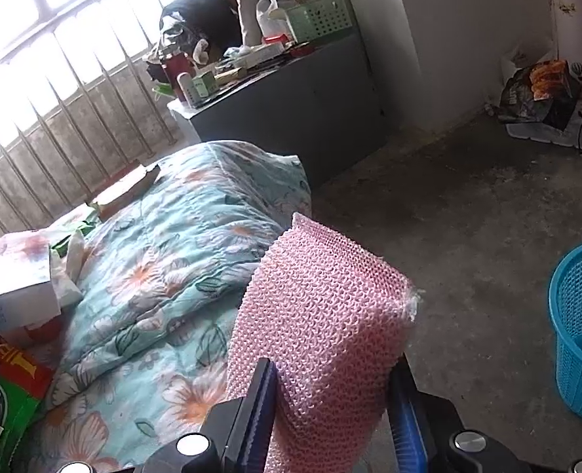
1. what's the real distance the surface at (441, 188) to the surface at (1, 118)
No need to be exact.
about 2.30 m
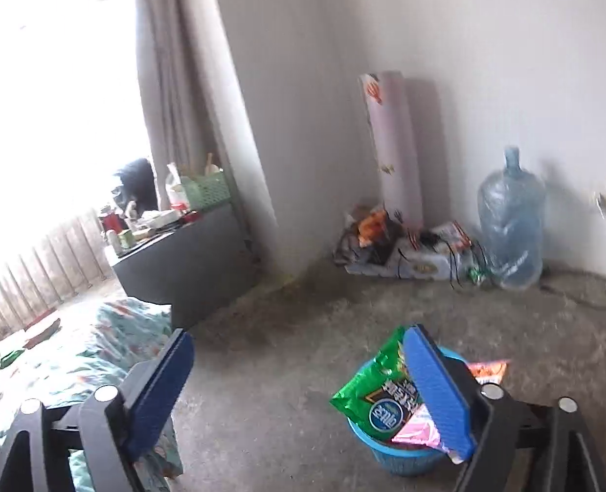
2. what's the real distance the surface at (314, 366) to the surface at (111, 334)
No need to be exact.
about 0.61 m
